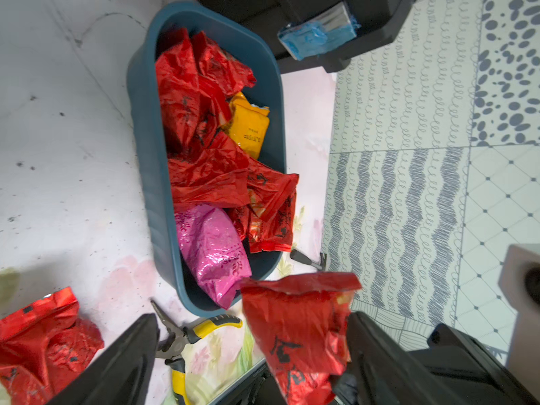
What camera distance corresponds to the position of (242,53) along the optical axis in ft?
0.759

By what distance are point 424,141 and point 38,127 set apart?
645 mm

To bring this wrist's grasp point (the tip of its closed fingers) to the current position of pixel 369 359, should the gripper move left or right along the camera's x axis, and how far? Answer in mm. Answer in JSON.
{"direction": "right", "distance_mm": 43}

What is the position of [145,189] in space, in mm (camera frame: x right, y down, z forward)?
(-115, -12, 199)

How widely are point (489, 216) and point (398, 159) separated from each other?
19.1 cm

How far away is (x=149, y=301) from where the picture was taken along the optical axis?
223 millimetres

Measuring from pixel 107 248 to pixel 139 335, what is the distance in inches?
5.65

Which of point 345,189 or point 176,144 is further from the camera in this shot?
point 345,189

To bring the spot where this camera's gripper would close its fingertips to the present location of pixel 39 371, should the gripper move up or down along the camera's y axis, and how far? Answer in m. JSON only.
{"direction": "down", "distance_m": 0.045}

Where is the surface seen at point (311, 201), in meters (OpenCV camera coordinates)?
(0.088, -0.002, 0.511)

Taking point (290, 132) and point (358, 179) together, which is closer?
point (290, 132)

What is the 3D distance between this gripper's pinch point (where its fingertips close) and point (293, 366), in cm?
3.0

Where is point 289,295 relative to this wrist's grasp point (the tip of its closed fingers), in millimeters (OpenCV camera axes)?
(16, -8, 11)

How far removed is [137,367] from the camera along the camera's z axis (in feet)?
0.259

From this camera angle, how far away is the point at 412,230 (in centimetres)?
54.4

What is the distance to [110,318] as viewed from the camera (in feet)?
0.638

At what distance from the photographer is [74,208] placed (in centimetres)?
16.5

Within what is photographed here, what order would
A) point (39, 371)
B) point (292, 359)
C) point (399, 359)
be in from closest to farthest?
point (399, 359) < point (292, 359) < point (39, 371)

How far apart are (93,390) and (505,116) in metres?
0.669

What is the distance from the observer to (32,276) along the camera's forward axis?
5.86 inches

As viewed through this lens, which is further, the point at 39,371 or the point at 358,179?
the point at 358,179

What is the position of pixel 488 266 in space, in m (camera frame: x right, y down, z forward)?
(0.416, 0.114, 0.473)

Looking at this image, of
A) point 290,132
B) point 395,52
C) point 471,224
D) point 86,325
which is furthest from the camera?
point 395,52

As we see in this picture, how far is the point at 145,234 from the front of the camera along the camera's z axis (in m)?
0.214

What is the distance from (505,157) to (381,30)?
1.346ft

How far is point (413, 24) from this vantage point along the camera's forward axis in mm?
558

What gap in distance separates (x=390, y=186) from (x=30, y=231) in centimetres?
62.5
